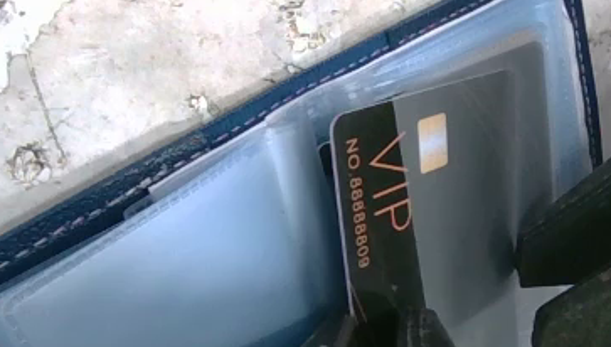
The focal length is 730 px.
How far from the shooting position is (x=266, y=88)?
0.455 ft

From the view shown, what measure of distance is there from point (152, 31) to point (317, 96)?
3.3 cm

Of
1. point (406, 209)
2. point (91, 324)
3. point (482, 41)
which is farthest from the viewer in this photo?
point (482, 41)

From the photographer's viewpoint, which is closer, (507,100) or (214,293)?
(214,293)

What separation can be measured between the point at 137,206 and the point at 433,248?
6.1cm

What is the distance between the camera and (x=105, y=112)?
12.3 centimetres

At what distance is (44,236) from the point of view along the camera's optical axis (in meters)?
0.118

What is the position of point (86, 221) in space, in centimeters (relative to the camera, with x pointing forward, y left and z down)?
(12.1, 3.4, 0.8)

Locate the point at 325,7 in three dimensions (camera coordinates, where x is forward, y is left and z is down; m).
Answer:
(0.144, -0.005, -0.032)

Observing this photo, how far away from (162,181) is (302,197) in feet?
0.087

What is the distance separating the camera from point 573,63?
179mm

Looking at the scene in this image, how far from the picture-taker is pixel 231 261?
0.132m

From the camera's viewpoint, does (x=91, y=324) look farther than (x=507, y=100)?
No

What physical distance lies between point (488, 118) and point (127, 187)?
3.09 inches

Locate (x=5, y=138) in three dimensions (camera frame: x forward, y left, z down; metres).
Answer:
(0.115, 0.043, -0.005)

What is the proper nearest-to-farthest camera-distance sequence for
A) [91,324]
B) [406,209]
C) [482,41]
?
[91,324] < [406,209] < [482,41]

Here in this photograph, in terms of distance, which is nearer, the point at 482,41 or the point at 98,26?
the point at 98,26

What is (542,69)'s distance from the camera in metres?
0.171

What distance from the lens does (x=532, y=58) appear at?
169mm

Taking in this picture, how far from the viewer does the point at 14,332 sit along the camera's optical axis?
4.50 inches

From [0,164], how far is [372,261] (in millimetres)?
64

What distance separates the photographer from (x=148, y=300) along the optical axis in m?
0.125

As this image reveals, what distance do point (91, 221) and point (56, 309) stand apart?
14 millimetres
